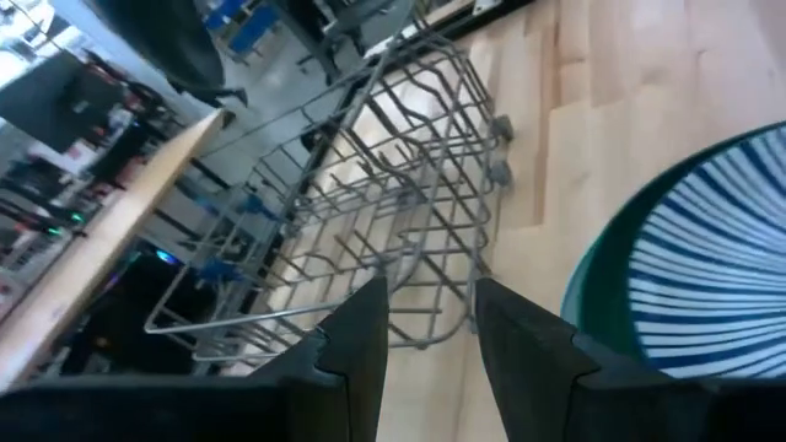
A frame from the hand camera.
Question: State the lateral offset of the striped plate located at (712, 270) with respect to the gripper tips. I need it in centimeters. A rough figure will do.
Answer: right by 16 cm

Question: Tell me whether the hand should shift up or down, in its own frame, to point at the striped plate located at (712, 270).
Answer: down

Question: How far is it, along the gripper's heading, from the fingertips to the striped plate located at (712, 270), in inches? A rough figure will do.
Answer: about 4 in

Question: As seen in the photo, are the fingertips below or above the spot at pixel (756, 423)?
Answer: above

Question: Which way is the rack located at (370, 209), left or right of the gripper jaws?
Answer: left

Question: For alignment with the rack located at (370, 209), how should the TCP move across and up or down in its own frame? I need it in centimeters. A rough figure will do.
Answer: left by 5 cm, then down by 10 cm

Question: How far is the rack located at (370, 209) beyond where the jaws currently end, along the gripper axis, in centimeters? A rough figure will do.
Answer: about 40 cm

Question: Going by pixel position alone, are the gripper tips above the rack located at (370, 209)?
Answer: no

